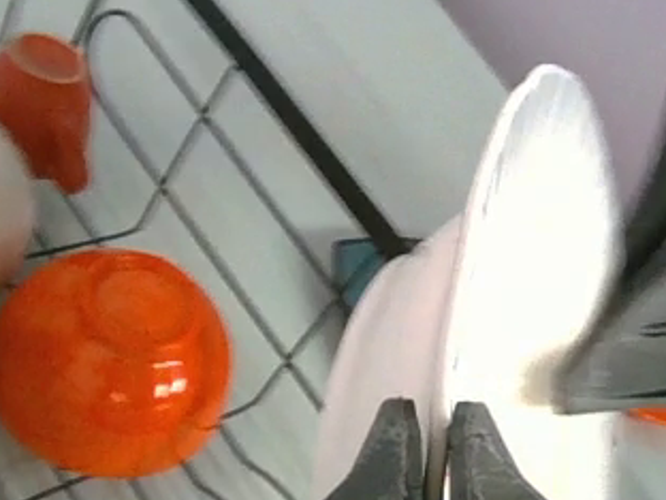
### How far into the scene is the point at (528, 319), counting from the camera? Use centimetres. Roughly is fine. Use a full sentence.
The camera is separated from the point at (528, 319) by 24 cm.

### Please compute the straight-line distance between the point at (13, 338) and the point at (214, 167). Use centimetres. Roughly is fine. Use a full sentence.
The 3D distance between the point at (13, 338) and the point at (214, 167) comes to 24 cm.

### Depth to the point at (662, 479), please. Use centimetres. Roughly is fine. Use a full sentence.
The point at (662, 479) has a depth from the camera of 62 cm.

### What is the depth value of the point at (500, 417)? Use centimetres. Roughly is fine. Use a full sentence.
The point at (500, 417) has a depth from the camera of 24 cm.

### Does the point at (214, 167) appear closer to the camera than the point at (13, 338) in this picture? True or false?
False

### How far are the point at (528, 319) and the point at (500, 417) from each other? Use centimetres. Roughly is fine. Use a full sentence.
The actual distance between the point at (528, 319) and the point at (500, 417) is close to 3 cm.

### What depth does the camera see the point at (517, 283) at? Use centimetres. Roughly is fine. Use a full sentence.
The point at (517, 283) appears at a camera distance of 23 cm.

